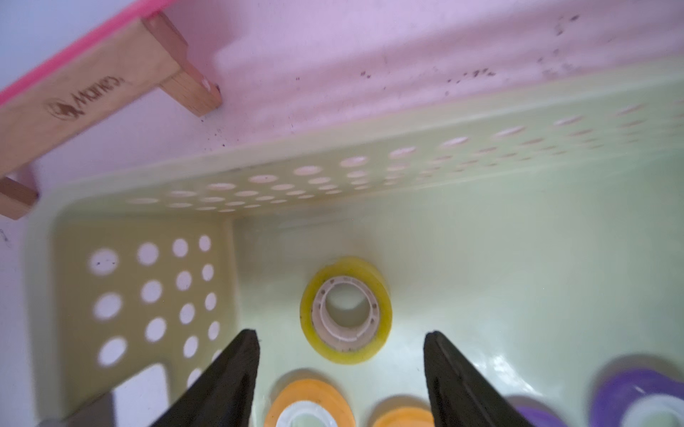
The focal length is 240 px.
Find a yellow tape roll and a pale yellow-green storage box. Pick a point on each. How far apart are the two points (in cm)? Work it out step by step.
Yellow tape roll: pixel (347, 346), depth ≈ 12.5 cm
Pale yellow-green storage box: pixel (509, 202), depth ≈ 13.0 cm
Gap in the image plane ≈ 11.3 cm
Depth gap = 13.0 − 12.5 = 0.5 cm
Distance = √(gap in the image plane² + depth gap²) = √(11.3² + 0.5²) = 11.3 cm
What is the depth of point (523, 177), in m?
0.129
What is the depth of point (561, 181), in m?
0.127
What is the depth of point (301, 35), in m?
0.150
